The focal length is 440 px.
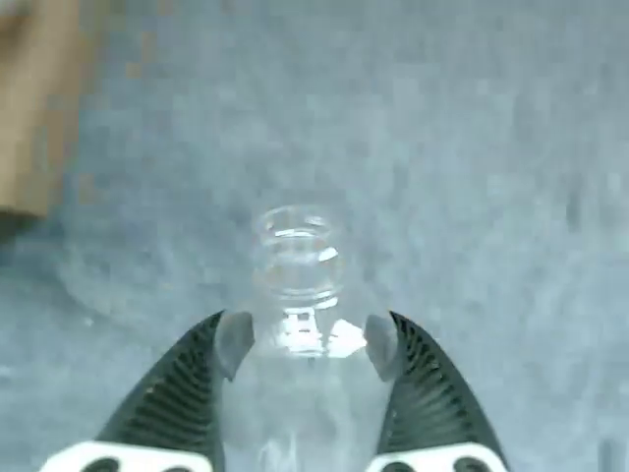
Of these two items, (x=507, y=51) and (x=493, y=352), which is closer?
(x=493, y=352)

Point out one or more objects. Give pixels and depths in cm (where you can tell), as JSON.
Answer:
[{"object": "box", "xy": [29, 108], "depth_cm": 16.8}, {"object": "uncapped clear bottle", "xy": [296, 261]}]

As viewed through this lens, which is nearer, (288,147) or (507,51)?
(288,147)

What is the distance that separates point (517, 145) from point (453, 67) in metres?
0.05

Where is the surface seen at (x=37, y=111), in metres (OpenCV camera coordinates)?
(-0.109, -0.047, 0.168)

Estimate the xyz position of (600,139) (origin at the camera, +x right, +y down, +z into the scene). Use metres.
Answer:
(0.131, -0.046, 0.212)

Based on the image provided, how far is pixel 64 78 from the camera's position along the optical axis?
17.2cm

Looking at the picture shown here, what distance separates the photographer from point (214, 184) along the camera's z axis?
176 millimetres

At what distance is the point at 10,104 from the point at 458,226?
0.18 meters

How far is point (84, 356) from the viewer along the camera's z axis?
0.528 ft

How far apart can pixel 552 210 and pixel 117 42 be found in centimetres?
19.9

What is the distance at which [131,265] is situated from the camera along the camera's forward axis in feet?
0.55

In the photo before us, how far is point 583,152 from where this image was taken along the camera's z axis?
0.688 ft

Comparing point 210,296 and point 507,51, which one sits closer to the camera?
point 210,296

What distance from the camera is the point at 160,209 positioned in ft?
0.56

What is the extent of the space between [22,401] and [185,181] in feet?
0.32

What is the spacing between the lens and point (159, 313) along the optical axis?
0.17 m

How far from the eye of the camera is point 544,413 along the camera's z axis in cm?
19.1
